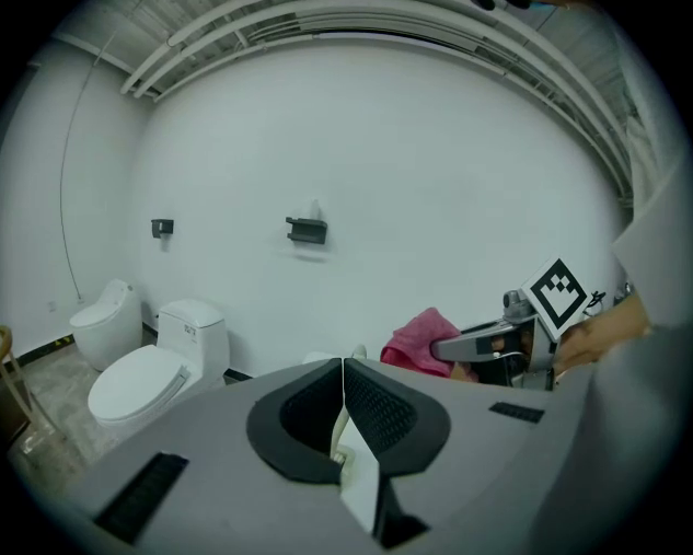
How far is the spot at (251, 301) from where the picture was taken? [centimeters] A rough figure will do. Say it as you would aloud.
Seventy-nine centimetres

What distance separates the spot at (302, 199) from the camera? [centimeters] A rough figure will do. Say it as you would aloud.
Sixty-eight centimetres

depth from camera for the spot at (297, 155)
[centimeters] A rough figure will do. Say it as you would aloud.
Sixty-four centimetres

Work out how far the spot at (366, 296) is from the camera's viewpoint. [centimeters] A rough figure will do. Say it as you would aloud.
Seventy-four centimetres

